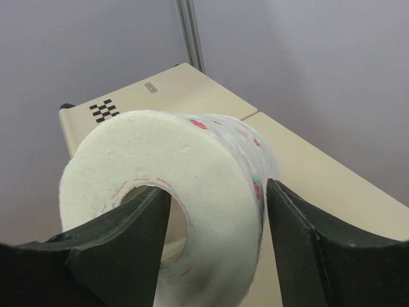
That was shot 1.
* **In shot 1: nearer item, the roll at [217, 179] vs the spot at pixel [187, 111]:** The roll at [217, 179]
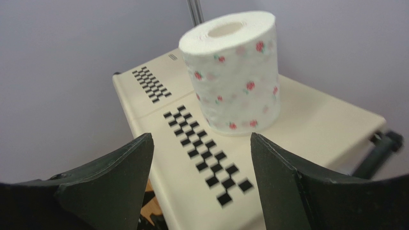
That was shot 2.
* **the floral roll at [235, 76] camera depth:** 21.1 cm
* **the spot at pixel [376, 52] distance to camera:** 40.6 cm
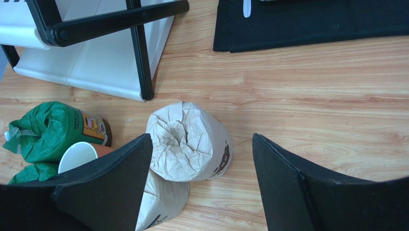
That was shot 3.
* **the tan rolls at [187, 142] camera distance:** 26.6 cm
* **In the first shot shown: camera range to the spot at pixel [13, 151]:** 60.6 cm
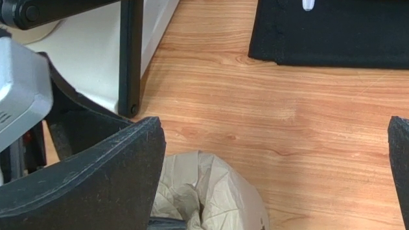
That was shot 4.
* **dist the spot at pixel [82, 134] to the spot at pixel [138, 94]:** 16.8 cm
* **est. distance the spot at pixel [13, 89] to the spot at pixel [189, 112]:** 30.0 cm
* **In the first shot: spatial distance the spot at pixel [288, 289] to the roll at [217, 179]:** 4.8 cm
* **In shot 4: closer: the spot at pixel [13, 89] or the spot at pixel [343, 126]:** The spot at pixel [13, 89]
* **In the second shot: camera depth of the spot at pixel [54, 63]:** 56.8 cm
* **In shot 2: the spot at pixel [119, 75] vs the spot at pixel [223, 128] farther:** The spot at pixel [119, 75]
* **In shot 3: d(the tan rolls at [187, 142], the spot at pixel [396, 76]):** 32.4 cm
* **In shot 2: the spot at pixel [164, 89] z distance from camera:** 39.9 cm
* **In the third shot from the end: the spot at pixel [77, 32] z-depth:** 57.3 cm
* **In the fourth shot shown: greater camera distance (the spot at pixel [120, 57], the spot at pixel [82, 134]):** The spot at pixel [120, 57]
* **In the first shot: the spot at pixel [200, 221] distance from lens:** 11.9 cm
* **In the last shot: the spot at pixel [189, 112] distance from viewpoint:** 49.1 cm
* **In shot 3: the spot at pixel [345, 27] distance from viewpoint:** 33.3 cm
